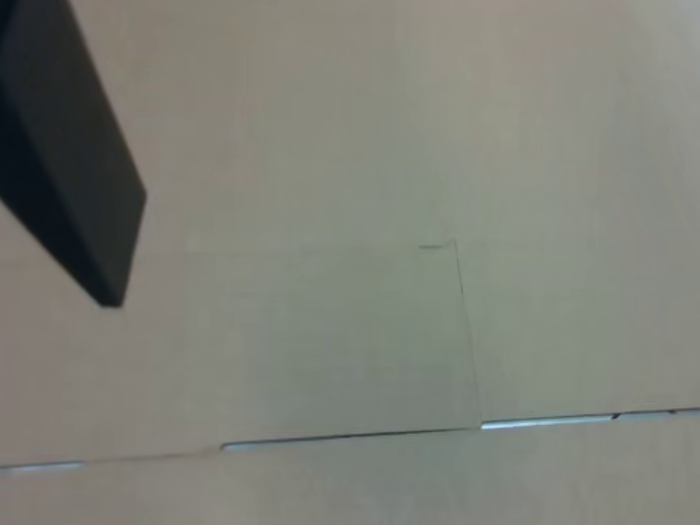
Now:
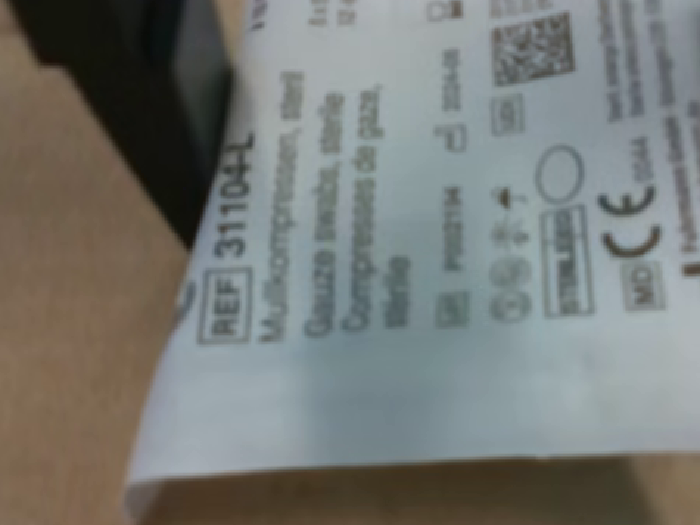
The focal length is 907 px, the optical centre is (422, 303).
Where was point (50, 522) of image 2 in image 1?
out of view
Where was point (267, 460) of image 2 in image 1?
out of view
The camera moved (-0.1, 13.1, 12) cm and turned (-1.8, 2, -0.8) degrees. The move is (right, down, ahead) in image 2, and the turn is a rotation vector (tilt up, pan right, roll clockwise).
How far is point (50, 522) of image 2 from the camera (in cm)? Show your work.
Same point in image 1: out of view, so can't triangulate
Depth by eye ≈ 9.6 cm
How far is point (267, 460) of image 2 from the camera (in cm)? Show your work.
Same point in image 1: out of view, so can't triangulate
Depth by eye ≈ 8.6 cm
